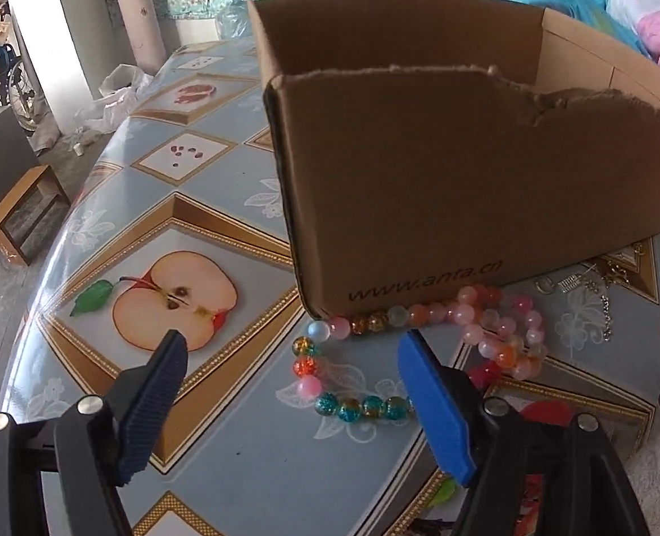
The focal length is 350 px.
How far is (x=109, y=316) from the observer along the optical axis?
16.4 centimetres

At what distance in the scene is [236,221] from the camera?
0.212m

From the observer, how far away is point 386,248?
125mm

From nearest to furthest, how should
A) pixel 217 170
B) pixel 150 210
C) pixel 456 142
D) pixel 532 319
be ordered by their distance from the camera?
1. pixel 456 142
2. pixel 532 319
3. pixel 150 210
4. pixel 217 170

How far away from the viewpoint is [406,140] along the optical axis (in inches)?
3.55

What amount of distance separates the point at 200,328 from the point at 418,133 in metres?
0.133

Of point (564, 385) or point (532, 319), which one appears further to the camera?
point (532, 319)

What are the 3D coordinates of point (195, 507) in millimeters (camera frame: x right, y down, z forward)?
(-50, 98, 108)

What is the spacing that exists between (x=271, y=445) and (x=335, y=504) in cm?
3.6

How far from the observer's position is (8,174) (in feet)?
2.867

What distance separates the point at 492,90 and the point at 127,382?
0.124 m

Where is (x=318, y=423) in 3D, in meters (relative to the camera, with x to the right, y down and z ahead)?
(-0.003, 0.064, 0.134)

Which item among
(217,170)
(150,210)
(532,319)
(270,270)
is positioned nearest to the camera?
(532,319)

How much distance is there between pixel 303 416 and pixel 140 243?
0.490ft

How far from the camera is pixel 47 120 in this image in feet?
4.398

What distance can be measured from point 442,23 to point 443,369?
1.002 ft

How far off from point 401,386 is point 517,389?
57 millimetres

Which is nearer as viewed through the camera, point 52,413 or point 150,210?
point 52,413

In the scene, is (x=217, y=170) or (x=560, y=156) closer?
(x=560, y=156)

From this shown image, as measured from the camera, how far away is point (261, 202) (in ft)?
0.728

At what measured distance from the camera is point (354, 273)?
13.2 cm

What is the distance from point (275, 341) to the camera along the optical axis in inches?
6.28

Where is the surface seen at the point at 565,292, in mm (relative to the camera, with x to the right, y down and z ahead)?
(134, 16, 165)
